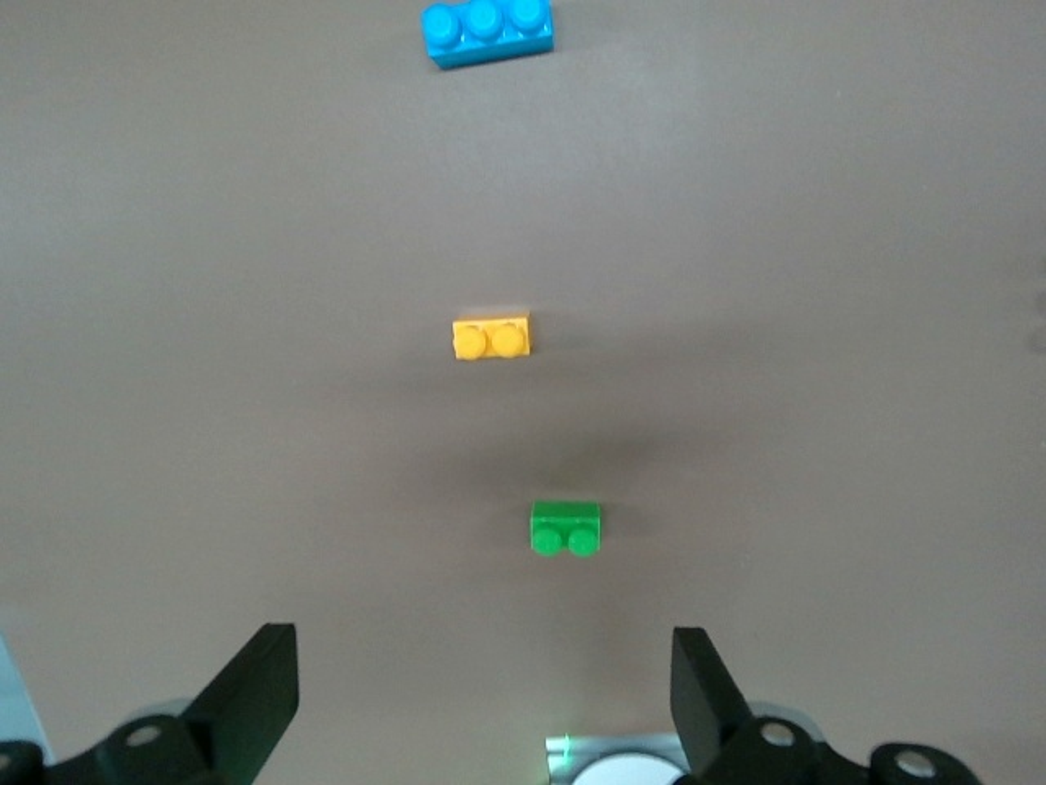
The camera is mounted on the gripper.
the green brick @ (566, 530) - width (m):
0.064
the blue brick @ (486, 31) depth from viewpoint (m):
0.460
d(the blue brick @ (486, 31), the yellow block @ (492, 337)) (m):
0.226
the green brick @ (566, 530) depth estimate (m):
0.568
